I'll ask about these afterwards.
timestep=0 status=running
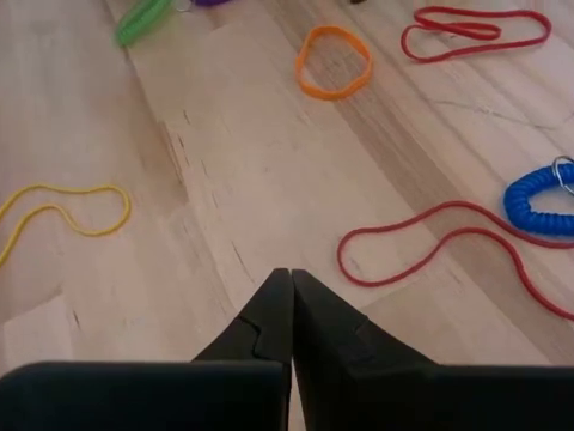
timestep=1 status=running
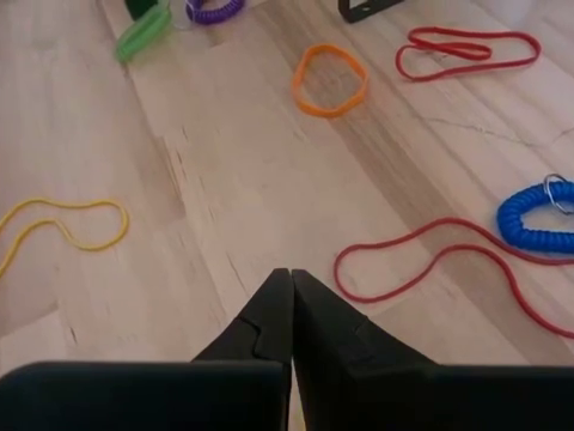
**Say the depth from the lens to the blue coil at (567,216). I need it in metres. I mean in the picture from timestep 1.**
0.212 m

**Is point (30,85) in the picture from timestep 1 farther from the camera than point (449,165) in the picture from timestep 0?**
yes

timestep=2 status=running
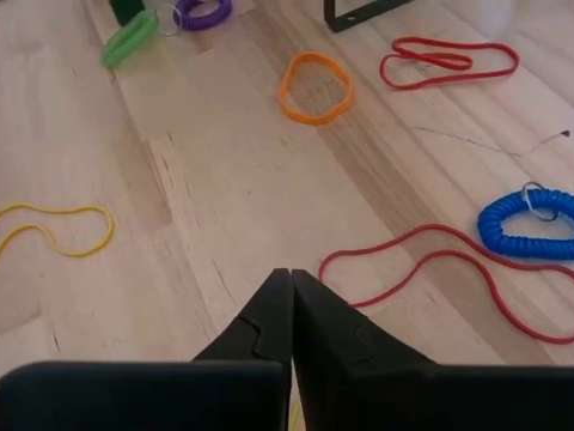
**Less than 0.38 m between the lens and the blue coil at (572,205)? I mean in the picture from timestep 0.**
yes

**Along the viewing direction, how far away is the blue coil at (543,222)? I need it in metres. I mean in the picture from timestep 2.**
0.217 m

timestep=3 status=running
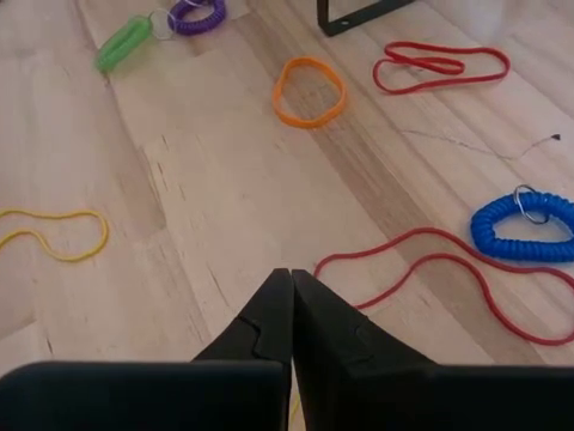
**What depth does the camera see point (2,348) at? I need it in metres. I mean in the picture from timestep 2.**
0.210 m

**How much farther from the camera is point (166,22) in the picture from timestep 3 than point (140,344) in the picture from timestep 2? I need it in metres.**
0.133 m

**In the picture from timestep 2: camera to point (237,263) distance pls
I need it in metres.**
0.223 m

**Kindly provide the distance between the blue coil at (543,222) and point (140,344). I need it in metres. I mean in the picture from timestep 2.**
0.228 m

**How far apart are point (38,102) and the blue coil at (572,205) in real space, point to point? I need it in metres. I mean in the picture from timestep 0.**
0.368 m

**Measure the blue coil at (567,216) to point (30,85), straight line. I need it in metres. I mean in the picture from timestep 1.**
0.402 m

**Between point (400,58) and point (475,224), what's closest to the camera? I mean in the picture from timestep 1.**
point (475,224)

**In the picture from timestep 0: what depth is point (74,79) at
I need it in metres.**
0.302 m

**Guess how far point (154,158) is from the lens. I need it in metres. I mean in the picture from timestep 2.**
0.265 m

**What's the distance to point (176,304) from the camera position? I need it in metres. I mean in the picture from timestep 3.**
0.214 m

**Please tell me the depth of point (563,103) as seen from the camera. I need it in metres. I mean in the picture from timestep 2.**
0.255 m

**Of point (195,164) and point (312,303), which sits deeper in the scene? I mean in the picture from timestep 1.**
point (195,164)

